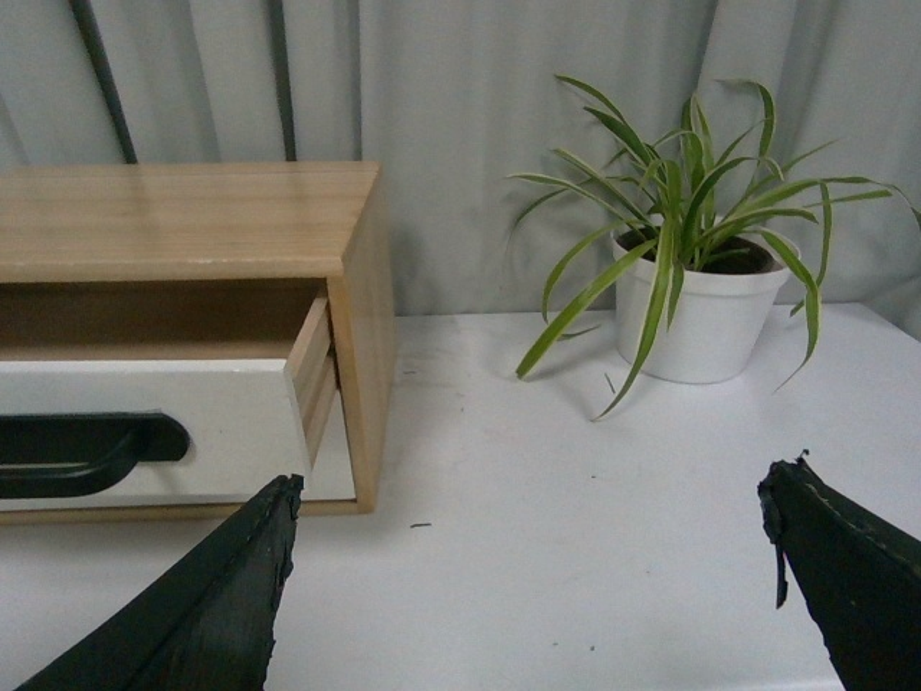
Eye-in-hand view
<question>is the drawer at (160, 423) left of the jaws
Write 1 for yes and 0 for no.</question>
<answer>1</answer>
<question>camera to the drawer at (160, 423) distance pls
[cm]</question>
<answer>~26.3 cm</answer>
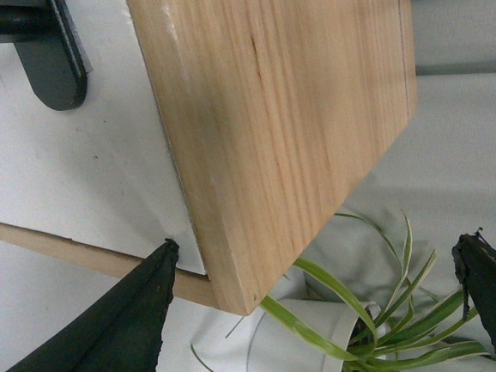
<question>is the white pot at (360, 321) left of the jaws
Write 1 for yes and 0 for no.</question>
<answer>0</answer>
<question>camera to the white pot at (360, 321) distance pls
[cm]</question>
<answer>~40.1 cm</answer>
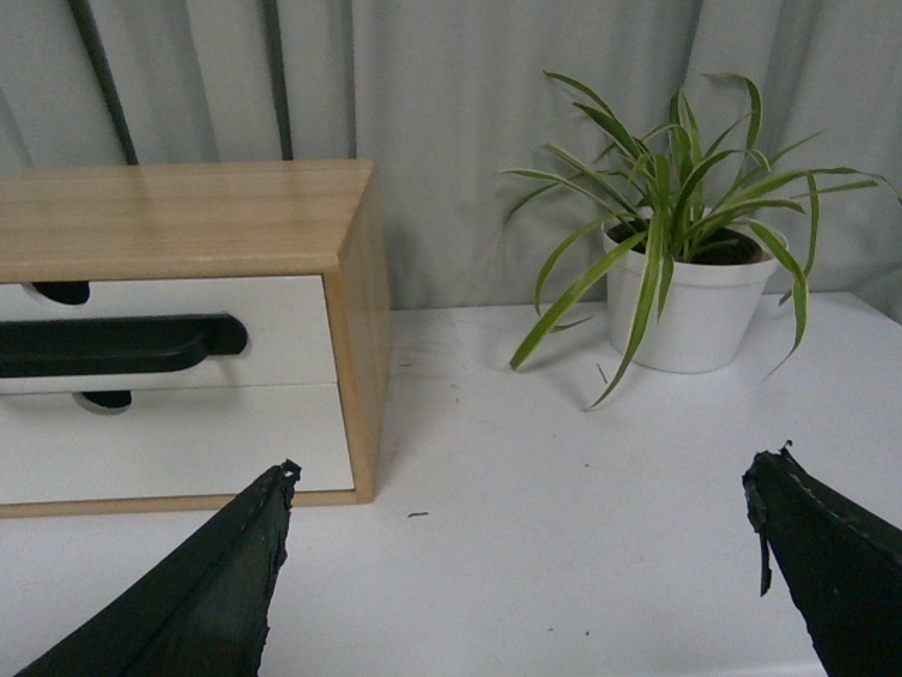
<question>is the drawer at (282, 319) left of the jaws
Write 1 for yes and 0 for no.</question>
<answer>1</answer>
<question>camera to the drawer at (282, 319) distance pls
[cm]</question>
<answer>~34.6 cm</answer>
